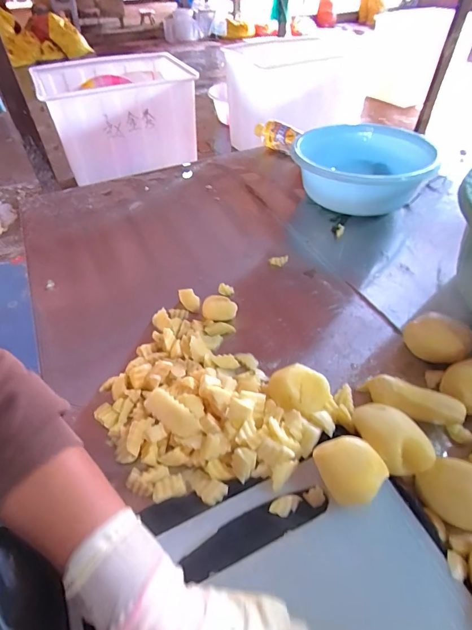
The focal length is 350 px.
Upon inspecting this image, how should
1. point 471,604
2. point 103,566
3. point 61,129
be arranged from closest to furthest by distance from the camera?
1. point 103,566
2. point 471,604
3. point 61,129

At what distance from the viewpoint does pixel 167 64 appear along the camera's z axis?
2010 millimetres

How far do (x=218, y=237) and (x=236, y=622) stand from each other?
195.9 centimetres

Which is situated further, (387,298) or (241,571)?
(387,298)

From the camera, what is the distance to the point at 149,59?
2.01 meters

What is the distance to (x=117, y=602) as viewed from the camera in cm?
22.8

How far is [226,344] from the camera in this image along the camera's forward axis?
0.49 metres

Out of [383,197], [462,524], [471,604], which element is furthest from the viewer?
[383,197]

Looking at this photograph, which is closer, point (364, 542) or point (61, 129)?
point (364, 542)

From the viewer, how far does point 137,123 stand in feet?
6.00

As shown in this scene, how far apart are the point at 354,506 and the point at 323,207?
1.750 feet

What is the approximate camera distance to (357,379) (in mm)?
450

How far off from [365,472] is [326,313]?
10.12 inches

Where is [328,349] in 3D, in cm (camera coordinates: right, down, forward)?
(12.4, 4.7, 47.6)

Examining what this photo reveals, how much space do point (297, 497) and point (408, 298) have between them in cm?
34.2

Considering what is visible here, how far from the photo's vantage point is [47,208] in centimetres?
73.2

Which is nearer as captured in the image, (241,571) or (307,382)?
(241,571)

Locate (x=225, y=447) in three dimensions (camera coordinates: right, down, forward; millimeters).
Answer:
(-11, 134, 360)

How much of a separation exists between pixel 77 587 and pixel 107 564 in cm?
2.3

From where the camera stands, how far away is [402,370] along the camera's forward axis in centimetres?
45.4

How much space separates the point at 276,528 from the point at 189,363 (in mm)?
206

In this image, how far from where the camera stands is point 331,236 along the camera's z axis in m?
0.66

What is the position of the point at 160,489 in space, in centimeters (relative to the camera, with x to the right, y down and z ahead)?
(-7.5, 17.1, 34.8)
